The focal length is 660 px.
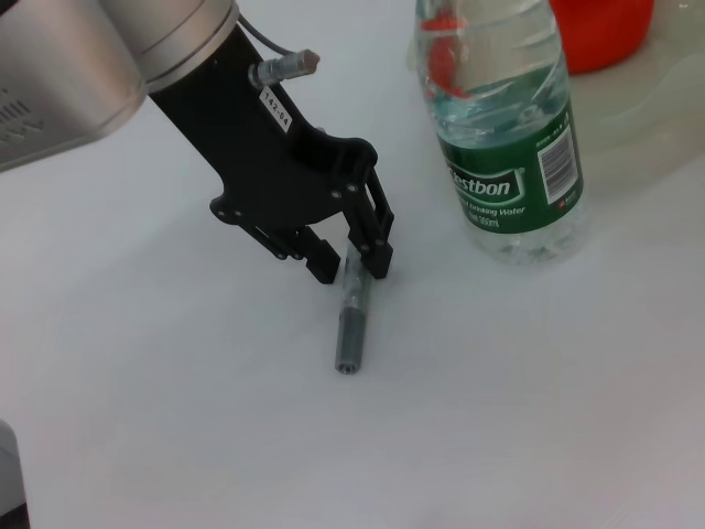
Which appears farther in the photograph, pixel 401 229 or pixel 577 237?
pixel 401 229

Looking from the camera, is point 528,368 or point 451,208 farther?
point 451,208

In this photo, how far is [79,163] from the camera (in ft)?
1.848

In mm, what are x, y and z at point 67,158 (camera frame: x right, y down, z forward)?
(-251, -92, 577)

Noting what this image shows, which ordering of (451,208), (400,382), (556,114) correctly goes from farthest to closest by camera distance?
(451,208) > (400,382) > (556,114)

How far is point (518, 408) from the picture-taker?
0.906ft

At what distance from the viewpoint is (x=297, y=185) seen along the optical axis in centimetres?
28.1

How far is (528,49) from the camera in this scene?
0.246m

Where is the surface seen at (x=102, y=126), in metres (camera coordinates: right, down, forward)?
(-0.077, -0.042, 0.201)

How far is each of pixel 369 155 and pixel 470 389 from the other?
110mm

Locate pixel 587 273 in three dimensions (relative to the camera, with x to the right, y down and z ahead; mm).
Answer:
(104, 4, 307)

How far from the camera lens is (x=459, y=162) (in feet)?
0.943

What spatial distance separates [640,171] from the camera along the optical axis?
335 millimetres

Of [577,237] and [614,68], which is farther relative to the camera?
[614,68]

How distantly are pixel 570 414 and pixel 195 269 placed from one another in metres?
0.243

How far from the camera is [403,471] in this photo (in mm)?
276

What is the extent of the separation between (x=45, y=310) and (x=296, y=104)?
0.226 meters

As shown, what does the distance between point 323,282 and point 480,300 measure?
3.46 inches

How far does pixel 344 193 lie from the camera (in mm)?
283

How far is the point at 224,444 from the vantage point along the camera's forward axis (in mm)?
319

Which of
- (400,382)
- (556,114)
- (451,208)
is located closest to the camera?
(556,114)

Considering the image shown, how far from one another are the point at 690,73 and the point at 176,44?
282mm

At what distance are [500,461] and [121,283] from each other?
27.5cm
